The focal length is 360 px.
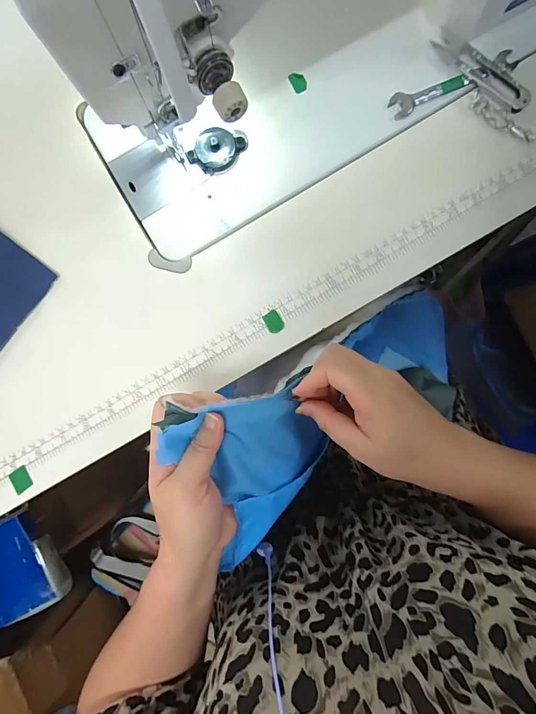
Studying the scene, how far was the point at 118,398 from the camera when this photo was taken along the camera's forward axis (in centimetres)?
33.4

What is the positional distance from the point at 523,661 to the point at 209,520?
180mm

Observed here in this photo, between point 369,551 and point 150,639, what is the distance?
0.174 metres

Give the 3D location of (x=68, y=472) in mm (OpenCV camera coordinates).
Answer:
(-183, 106, 333)

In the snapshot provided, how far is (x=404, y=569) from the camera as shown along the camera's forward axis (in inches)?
9.59

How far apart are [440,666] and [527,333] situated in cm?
53.7

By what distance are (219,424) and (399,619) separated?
16.1 centimetres

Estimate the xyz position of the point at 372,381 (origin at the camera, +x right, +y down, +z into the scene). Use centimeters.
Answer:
(6.9, 1.6, 23.9)

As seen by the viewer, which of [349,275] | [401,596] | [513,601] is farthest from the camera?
[349,275]

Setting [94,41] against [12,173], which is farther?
[12,173]

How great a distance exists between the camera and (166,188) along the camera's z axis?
344 millimetres

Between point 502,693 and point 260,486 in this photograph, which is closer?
point 502,693

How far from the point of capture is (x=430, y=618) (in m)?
0.206

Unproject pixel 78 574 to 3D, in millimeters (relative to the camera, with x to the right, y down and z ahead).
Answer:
(-379, 434, 726)

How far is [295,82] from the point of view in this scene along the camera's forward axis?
13.53 inches

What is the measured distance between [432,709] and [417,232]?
33.2 centimetres

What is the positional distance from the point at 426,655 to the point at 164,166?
1.366 feet

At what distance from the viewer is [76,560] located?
28.82 inches

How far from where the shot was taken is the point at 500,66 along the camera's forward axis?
335 millimetres

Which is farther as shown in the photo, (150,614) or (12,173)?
(12,173)

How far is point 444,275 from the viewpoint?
71.8 centimetres

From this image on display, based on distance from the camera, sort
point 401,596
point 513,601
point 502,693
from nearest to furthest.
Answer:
point 502,693 < point 513,601 < point 401,596

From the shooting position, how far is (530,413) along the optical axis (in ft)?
2.316
